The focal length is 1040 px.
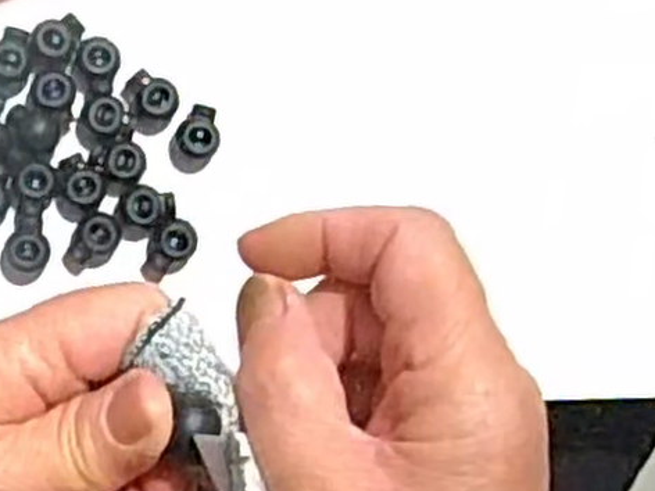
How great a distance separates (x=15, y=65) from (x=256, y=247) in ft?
0.41

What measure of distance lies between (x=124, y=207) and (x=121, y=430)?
0.12 m

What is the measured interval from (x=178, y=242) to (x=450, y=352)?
0.462 feet

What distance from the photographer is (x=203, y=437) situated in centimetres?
24.0

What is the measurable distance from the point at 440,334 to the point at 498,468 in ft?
0.10

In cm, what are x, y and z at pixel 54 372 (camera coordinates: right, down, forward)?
(-6.6, 3.1, 24.7)

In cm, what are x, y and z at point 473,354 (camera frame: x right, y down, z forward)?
(3.1, 2.4, 23.9)

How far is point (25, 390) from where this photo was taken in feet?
0.80

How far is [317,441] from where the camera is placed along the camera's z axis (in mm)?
239

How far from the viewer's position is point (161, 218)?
1.152ft

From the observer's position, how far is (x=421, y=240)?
9.90 inches

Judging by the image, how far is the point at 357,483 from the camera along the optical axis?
0.768 ft

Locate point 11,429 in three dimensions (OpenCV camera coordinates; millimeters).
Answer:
(-75, 44, 241)

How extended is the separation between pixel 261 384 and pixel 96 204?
13.0cm

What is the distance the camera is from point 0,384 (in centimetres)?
24.2

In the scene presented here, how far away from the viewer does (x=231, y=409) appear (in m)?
0.25

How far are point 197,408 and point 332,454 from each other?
0.03 meters

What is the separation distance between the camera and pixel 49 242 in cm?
34.6
